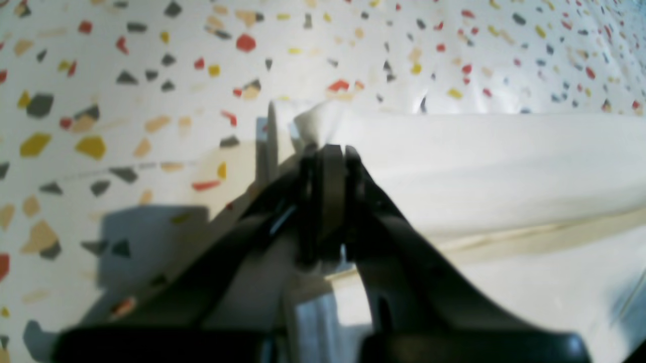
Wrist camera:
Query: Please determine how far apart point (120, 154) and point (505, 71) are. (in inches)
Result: about 10.5in
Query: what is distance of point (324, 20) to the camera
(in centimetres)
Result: about 19.4cm
